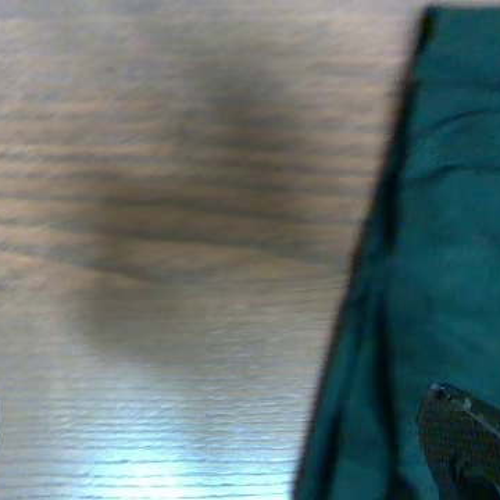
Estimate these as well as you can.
Estimate the distance between the fingertips and the dark fabric seen at (497, 304). I need it in millimetres.
Approximately 170 mm.

